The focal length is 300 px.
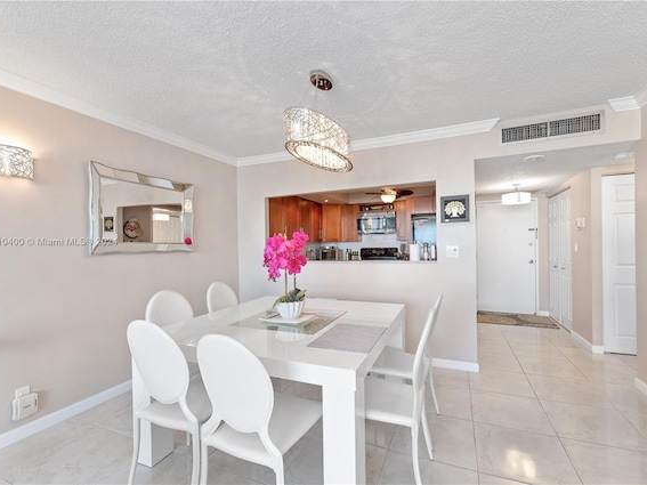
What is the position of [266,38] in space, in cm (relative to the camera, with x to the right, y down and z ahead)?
(-31, -112, 166)

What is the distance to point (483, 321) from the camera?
4642 mm

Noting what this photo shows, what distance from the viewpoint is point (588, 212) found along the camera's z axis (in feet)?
11.0

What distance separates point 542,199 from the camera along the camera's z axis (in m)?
4.81

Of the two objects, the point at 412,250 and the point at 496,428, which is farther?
the point at 412,250

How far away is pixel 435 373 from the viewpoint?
2886 millimetres

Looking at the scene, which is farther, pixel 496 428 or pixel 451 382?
pixel 451 382

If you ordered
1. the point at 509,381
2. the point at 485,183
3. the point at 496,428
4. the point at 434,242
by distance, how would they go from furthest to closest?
the point at 434,242 > the point at 485,183 > the point at 509,381 > the point at 496,428

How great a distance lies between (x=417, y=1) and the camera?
140cm

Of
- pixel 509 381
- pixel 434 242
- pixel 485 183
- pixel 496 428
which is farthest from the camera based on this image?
pixel 434 242

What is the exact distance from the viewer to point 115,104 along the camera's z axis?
246 cm

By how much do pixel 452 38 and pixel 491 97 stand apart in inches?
35.1

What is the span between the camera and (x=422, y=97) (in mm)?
2303

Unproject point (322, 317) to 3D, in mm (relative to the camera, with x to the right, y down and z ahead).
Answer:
(-4, 525, 2086)

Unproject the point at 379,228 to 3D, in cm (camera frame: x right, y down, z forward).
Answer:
(102, -25, 536)

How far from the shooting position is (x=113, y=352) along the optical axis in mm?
2611

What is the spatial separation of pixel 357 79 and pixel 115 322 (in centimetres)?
275

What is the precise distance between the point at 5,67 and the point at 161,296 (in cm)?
171

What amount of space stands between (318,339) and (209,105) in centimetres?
208

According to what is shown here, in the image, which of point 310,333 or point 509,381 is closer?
point 310,333

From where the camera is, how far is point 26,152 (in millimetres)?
2070

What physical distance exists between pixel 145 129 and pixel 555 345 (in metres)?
5.06

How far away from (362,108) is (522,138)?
5.04 feet
